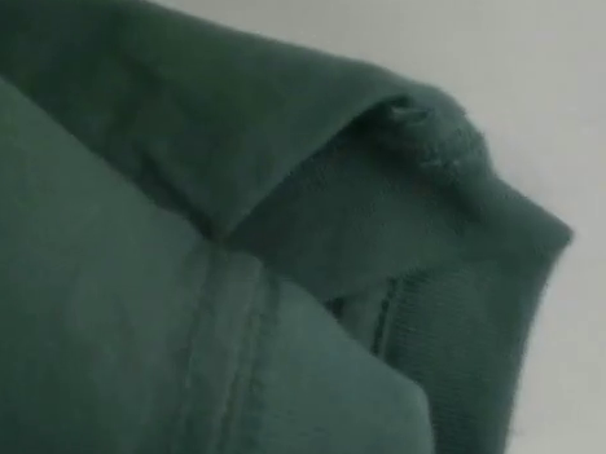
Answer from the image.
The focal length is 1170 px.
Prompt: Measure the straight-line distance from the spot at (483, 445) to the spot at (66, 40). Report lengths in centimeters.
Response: 8.2 centimeters

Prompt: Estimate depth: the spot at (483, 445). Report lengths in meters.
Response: 0.169 meters

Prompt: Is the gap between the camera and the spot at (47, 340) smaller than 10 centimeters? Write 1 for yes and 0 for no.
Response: 0

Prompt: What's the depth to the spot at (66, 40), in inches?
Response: 6.3 inches

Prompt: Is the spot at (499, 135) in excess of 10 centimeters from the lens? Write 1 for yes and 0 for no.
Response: 1

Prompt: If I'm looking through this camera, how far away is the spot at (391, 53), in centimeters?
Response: 17.1 centimeters

